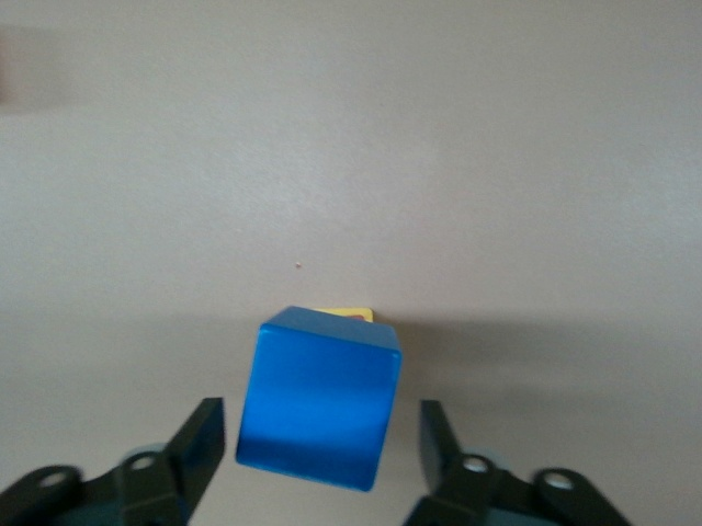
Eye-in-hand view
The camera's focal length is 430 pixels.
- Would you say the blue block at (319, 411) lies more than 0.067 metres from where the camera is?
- yes
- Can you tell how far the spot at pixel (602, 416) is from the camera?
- 0.285 metres
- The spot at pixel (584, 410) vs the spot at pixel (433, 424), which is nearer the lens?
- the spot at pixel (433, 424)
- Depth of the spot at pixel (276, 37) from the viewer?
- 0.283 metres
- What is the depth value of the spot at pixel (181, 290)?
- 0.292 metres
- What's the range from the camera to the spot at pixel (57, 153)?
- 0.291 metres
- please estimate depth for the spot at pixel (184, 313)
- 0.292 metres
